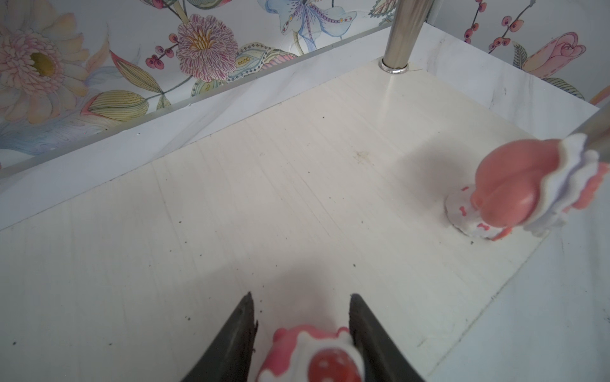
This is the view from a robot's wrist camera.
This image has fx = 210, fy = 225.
Need the farther of the point at x=129, y=300 and the point at x=404, y=79 from the camera.
The point at x=404, y=79

Need the farther of the point at x=155, y=134 and the point at x=506, y=54 from the camera.
The point at x=506, y=54

Need the farther of the point at x=308, y=71 and the point at x=186, y=136 from the camera.
The point at x=308, y=71

Tell me how far into the scene the point at x=186, y=27 sits, measured from the camera. Use mm.
290 mm

